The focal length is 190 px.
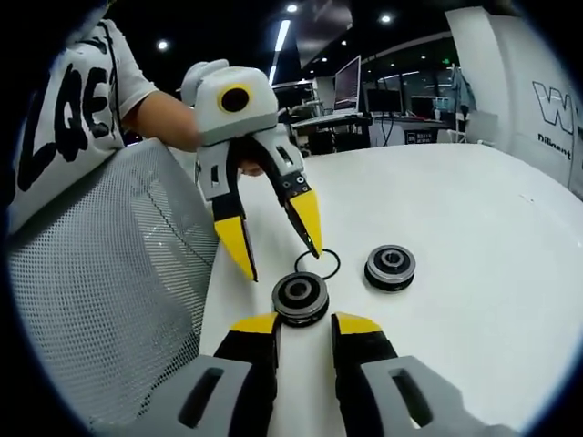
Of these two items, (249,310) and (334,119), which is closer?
(249,310)

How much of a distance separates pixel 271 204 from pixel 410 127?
6.545 feet

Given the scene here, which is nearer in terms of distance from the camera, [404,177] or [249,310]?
[249,310]

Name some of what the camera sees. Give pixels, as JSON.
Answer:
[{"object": "freed rubber ring", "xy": [338, 262]}, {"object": "short-sleeved white T-shirt", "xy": [64, 101]}]

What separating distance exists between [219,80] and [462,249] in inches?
10.80

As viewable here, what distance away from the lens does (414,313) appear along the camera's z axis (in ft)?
0.367

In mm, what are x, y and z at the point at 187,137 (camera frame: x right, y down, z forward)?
(-169, -131, 237)

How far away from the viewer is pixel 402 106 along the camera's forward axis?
2089 millimetres

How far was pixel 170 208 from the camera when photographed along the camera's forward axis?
213 millimetres

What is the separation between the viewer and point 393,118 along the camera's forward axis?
1.782 meters

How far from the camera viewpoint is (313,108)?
10.788ft

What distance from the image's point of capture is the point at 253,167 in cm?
21.2

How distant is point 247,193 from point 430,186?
1.167 feet

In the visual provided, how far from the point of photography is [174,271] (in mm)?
183

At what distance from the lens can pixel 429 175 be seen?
31.7cm

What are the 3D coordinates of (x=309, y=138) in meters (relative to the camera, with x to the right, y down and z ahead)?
(0.186, -1.489, 3.152)

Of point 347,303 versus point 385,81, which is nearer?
point 347,303
